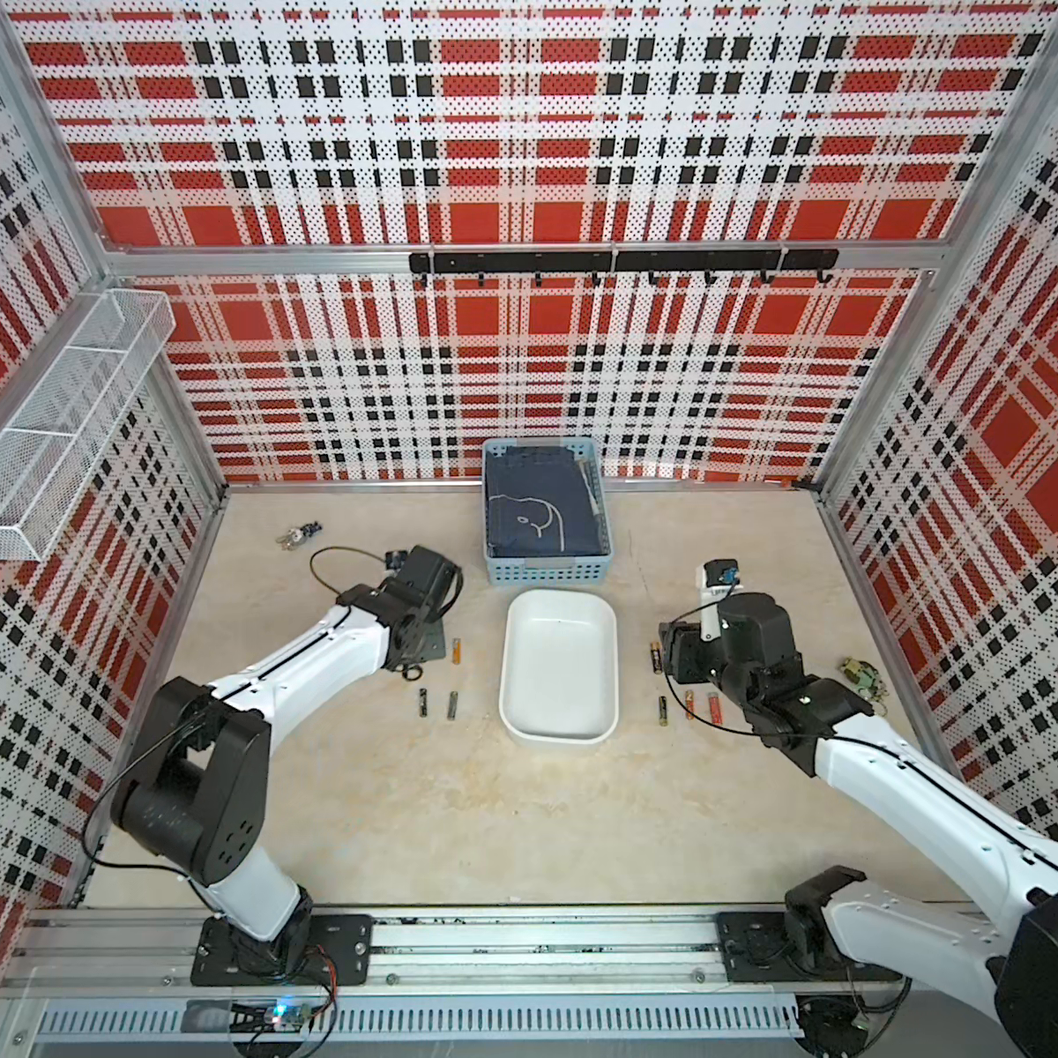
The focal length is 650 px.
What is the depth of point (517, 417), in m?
1.185
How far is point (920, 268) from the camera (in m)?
0.934
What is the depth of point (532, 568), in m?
1.049
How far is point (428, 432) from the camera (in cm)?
120.8
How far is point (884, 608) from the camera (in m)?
1.110
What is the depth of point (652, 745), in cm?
91.1
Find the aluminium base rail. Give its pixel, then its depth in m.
(439, 985), 0.733 m
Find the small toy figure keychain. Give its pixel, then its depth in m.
(288, 540), 1.130 m
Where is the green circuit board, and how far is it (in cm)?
(279, 1017), 70.3 cm
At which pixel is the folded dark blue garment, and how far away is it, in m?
(541, 500), 1.097 m
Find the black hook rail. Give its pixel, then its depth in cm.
(770, 258), 90.1 cm
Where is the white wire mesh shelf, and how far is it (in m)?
(22, 494), 0.707 m
